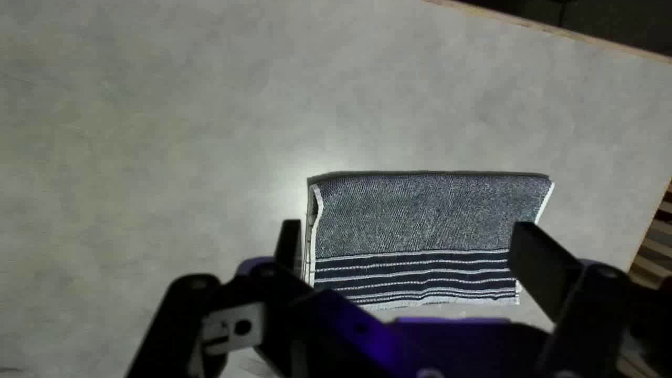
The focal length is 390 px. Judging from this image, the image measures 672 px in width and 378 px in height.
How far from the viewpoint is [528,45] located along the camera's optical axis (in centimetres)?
58.5

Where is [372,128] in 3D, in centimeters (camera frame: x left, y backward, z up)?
(-5.3, -57.3, 9.3)

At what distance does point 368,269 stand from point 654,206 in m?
0.61

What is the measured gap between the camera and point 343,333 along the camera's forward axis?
0.08m

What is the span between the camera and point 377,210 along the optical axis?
616 mm

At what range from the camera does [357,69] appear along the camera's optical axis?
0.54 m

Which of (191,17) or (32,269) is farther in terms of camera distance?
(32,269)

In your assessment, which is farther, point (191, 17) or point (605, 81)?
point (605, 81)

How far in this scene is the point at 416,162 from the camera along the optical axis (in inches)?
24.06

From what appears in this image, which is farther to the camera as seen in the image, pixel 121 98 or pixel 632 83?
pixel 632 83

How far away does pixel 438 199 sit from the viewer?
0.63 m

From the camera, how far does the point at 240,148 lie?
539 mm

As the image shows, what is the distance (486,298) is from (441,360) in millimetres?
737

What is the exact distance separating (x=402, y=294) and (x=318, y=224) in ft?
0.70

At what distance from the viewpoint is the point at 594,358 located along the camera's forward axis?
0.243 feet

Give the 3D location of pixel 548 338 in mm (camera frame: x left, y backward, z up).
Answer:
(-45, -81, -31)

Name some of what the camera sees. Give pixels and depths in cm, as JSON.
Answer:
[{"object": "dark grey terry-cloth towel", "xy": [420, 220], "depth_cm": 63.4}]

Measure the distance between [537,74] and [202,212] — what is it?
1.821ft
